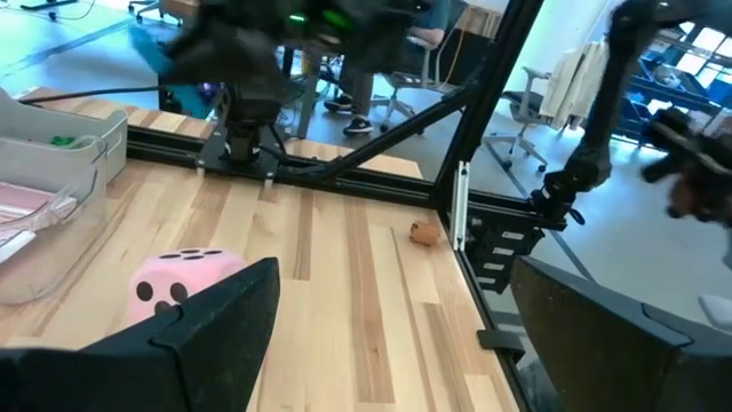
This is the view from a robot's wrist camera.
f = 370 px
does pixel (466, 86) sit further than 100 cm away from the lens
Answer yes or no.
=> No.
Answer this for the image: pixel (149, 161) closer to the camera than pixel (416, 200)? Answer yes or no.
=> Yes.
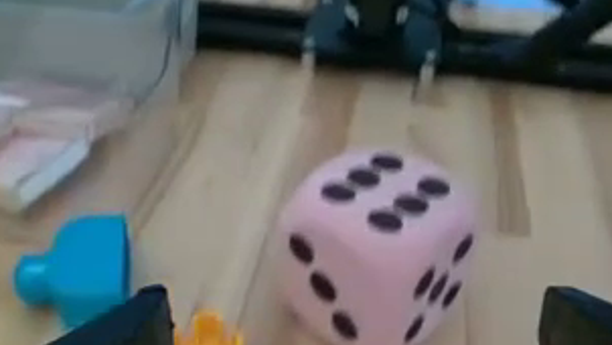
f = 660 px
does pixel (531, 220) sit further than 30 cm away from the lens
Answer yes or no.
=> Yes.
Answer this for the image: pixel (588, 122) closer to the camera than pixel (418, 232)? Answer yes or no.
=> No.
